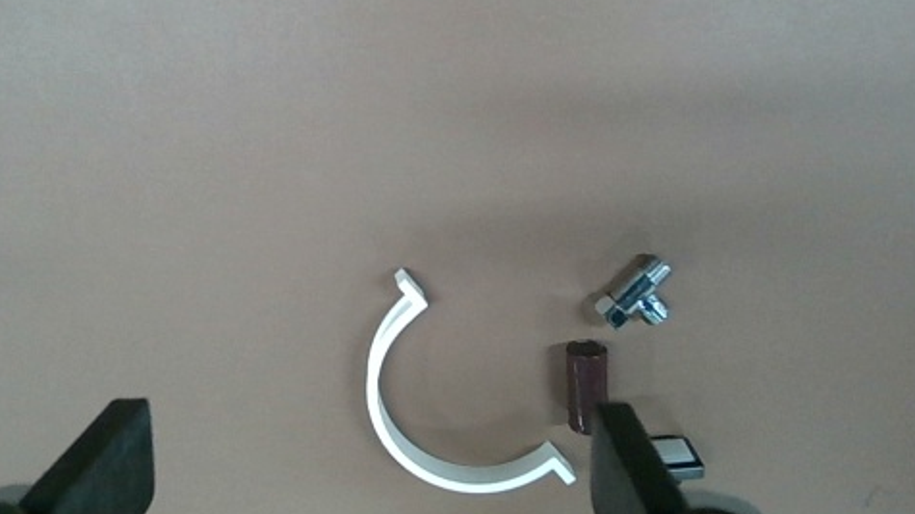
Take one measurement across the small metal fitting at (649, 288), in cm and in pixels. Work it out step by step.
Physical size ≈ 5.7 cm
Endpoints: (613, 325), (671, 268)
Size in pixels = √((671 - 613)² + (325 - 268)²) = 81 px
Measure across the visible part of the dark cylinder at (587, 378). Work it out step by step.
Physical size ≈ 6.6 cm
Endpoints: (587, 341), (587, 434)
Size in pixels = 434 - 341 = 93 px
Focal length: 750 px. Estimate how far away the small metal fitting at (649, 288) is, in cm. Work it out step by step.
Distance from the camera = focal length × physical size / size in pixels = 750 × 5.7 / 81 = 52.8 cm
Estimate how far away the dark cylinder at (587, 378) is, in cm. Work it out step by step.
Distance from the camera = focal length × physical size / size in pixels = 750 × 6.6 / 93 = 53.2 cm
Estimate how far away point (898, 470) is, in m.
0.575
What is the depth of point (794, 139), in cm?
53.2
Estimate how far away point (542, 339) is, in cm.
54.7
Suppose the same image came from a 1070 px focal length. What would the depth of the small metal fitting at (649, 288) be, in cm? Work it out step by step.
Distance from the camera = focal length × physical size / size in pixels = 1070 × 5.7 / 81 = 75.3 cm
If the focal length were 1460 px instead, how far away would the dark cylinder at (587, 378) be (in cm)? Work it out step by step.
Distance from the camera = focal length × physical size / size in pixels = 1460 × 6.6 / 93 = 103.6 cm
